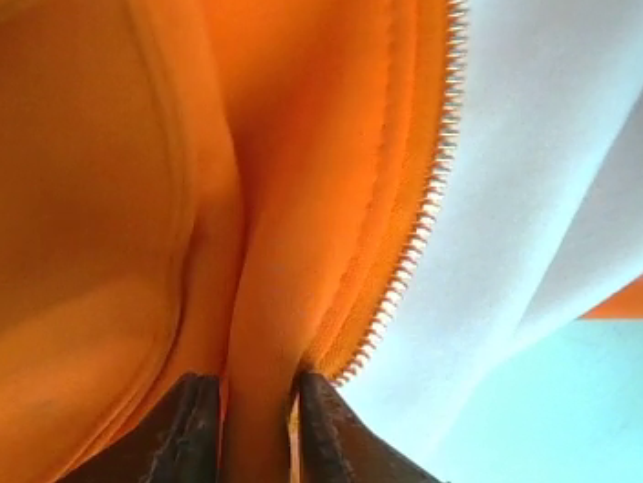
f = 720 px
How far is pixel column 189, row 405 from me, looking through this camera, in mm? 117 mm
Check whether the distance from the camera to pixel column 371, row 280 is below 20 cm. yep
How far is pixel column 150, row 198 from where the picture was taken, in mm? 145 mm
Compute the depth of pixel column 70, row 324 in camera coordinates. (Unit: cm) 15.1 cm
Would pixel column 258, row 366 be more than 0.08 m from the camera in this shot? yep
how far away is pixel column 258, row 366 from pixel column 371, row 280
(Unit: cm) 3.0 cm
